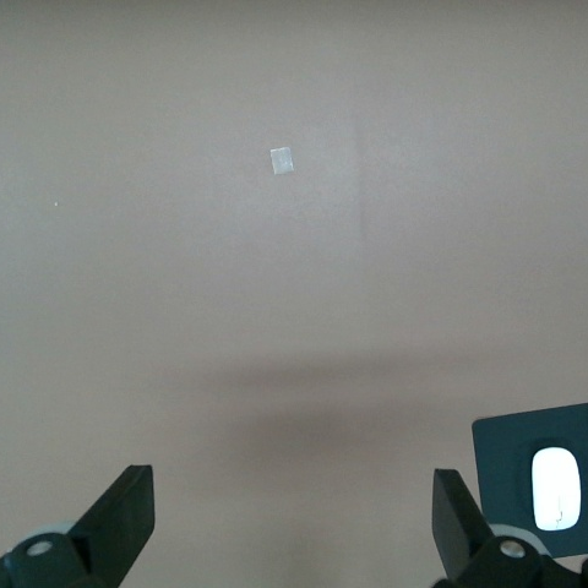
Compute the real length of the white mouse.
11.0 centimeters
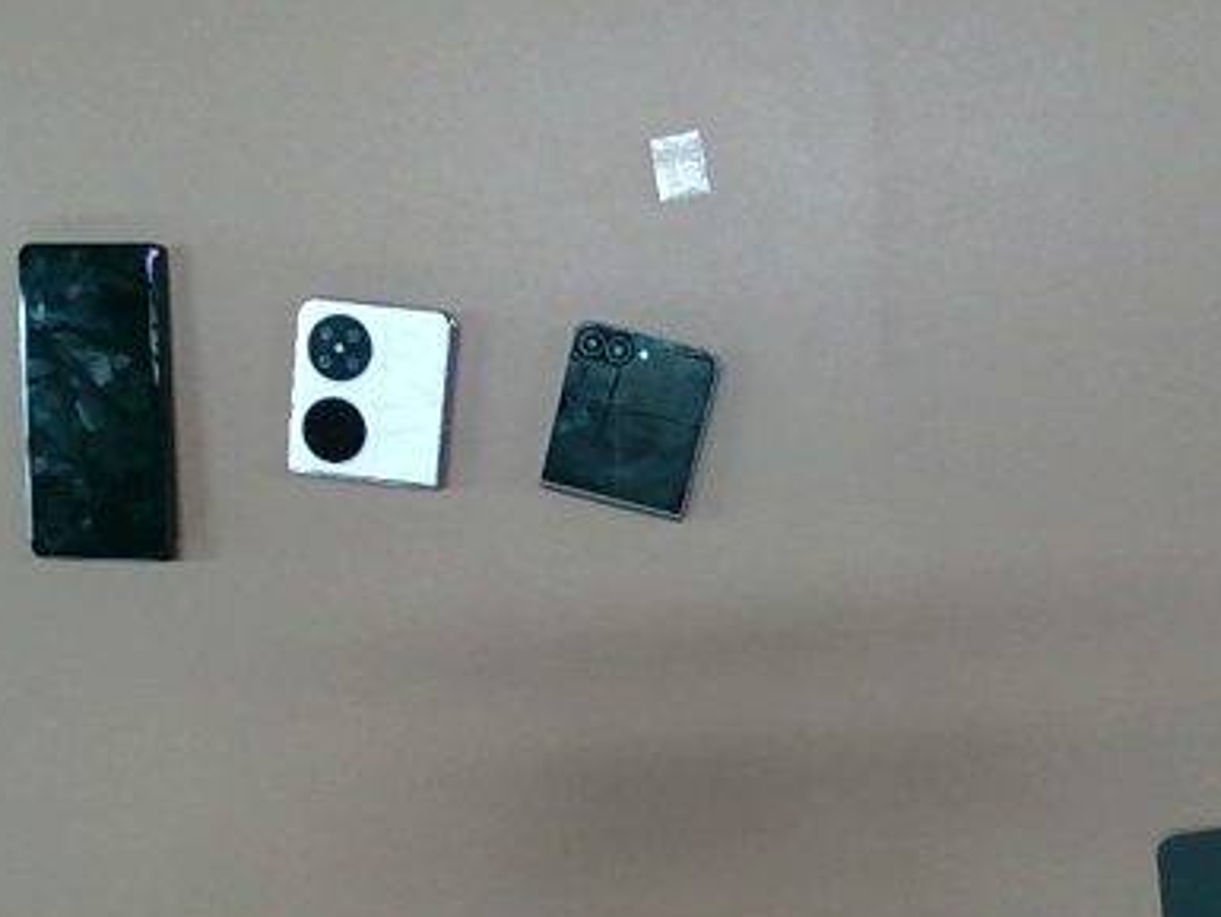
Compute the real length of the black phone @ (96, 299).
15.4 centimeters
